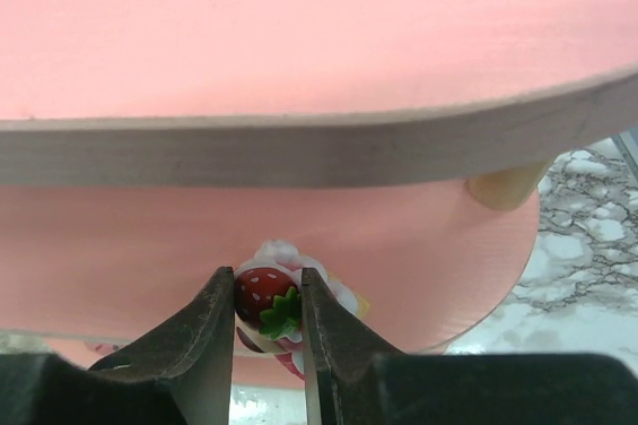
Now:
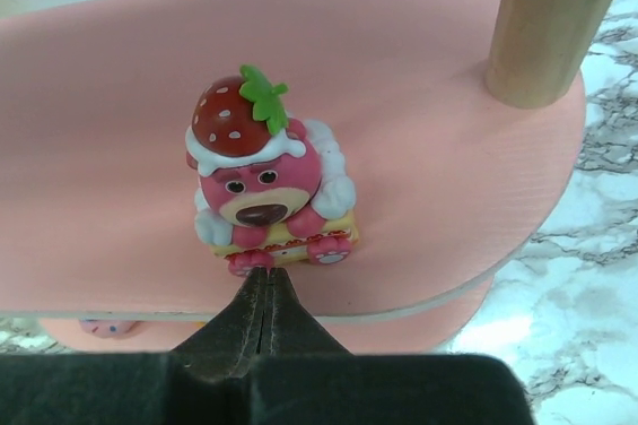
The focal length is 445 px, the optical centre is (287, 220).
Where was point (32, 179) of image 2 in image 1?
[91, 222]
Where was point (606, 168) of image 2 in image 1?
[553, 230]
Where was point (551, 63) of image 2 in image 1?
[522, 174]
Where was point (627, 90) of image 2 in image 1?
[569, 166]
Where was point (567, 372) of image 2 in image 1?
hidden
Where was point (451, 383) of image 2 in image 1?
on the gripper
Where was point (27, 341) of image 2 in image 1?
hidden
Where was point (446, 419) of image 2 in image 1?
on the gripper
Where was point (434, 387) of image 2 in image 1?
on the gripper
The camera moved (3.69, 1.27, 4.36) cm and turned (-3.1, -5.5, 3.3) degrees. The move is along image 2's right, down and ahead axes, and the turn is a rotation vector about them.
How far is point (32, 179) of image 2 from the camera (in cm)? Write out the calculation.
In image 1: (91, 222)
Lens distortion: small
With the camera's turn undone = (91, 222) rotated by (3.1, 5.5, -3.3) degrees = (140, 208)
Parallax in x = 140 − 32 = 108 px
Pixels from centre = 140 − 287 = -147 px
Depth = (focal length × move right − pixels from centre × move ahead) / parallax = (445 × 3.69 − (-147) × 4.36) / 108 = (1642.05 − (-640.92)) / 108 = 2282.97 / 108 = 21.1 cm
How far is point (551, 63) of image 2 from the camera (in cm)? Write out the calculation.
In image 1: (522, 174)
Lens distortion: small
With the camera's turn undone = (522, 174) rotated by (3.1, 5.5, -3.3) degrees = (578, 130)
Parallax in y = 130 − 63 = 67 px
Pixels from centre = 130 − 220 = -90 px
Depth = (focal length × move down − pixels from centre × move ahead) / parallax = (445 × 1.27 − (-90) × 4.36) / 67 = (565.15 − (-392.4)) / 67 = 957.55 / 67 = 14.3 cm
